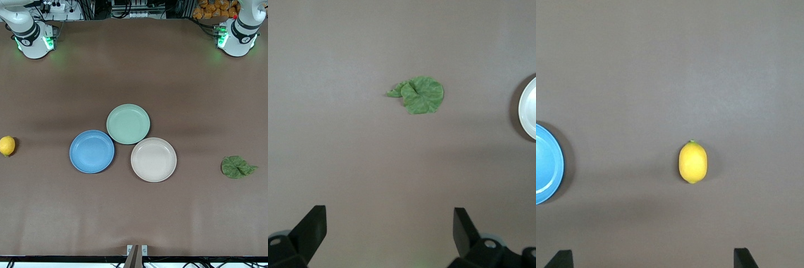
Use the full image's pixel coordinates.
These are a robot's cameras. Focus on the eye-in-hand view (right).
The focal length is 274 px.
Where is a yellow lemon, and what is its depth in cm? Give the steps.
Pixel: (693, 162)
Endpoints: (692, 140), (692, 183)
Size in the image = 183 − 140 = 43 px
Actual size ≈ 9.3 cm
Depth = focal length × actual size / size in the image = 274 × 9.3 / 43 = 59.3 cm
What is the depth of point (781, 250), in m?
0.63
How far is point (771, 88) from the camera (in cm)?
60.0
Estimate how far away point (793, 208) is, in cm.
62.4
